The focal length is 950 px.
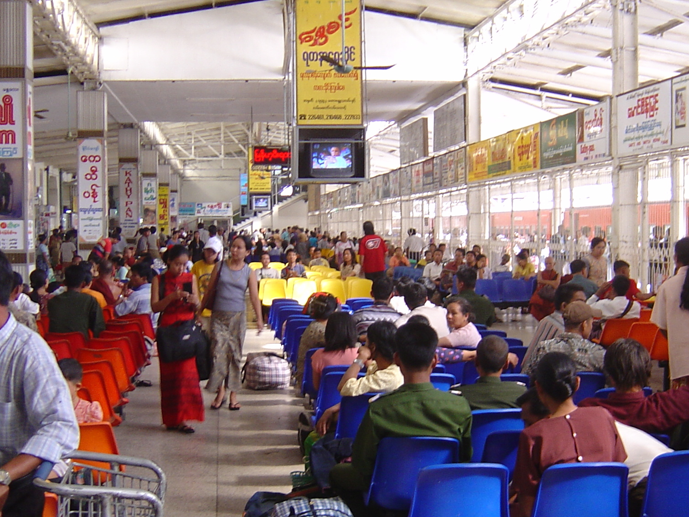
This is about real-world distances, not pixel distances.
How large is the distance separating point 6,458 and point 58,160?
41116 millimetres

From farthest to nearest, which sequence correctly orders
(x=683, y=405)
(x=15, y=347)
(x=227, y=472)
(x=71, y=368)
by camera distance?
(x=227, y=472) > (x=71, y=368) > (x=683, y=405) > (x=15, y=347)

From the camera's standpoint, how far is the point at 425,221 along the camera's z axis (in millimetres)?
25933

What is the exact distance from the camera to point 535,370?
12.9 ft

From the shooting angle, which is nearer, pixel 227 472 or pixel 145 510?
pixel 145 510

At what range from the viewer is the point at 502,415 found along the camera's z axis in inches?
190

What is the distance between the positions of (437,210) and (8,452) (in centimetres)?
2119

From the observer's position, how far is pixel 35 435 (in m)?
2.75

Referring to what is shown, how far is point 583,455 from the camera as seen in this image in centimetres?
384

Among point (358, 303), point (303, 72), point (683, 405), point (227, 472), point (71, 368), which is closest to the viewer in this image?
point (683, 405)

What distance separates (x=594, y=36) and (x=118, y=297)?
11625mm

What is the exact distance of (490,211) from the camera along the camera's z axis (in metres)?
20.1

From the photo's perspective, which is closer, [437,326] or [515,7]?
[437,326]

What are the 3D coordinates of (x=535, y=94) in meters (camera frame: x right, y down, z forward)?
(5.06, -4.33, 25.08)

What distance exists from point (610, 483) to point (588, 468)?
0.15 m

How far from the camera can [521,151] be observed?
637 inches

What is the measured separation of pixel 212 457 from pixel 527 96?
2019 centimetres

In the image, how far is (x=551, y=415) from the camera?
399 cm

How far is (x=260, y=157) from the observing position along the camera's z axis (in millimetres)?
29617

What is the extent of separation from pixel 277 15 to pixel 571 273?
469 inches

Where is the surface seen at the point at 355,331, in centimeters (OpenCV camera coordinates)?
(8, 52, 677)

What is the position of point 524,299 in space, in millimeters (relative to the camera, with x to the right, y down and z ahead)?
(2990, 685, 15612)
